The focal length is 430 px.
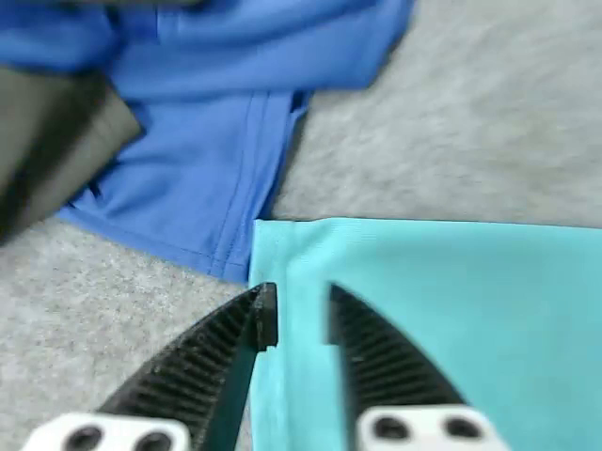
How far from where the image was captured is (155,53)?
0.196m

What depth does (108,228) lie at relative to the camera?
204mm

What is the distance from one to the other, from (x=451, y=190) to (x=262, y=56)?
0.367 feet

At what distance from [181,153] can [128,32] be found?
0.057m

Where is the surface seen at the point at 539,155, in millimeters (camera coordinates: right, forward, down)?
(126, 218, -34)

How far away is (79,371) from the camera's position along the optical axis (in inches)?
8.09

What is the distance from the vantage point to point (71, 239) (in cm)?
20.8

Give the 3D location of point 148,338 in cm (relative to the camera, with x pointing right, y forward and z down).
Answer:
(-6.8, 20.7, 5.6)

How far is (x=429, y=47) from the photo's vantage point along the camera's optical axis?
217 mm

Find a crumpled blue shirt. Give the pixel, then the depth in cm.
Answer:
(216, 140), 20.3 cm

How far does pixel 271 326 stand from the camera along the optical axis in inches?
4.45

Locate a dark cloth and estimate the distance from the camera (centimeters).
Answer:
(46, 140), 19.0 centimeters

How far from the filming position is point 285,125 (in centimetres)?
20.1

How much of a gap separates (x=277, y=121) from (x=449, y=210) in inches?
3.79

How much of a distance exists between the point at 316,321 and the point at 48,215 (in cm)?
13.7

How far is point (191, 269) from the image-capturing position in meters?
0.209
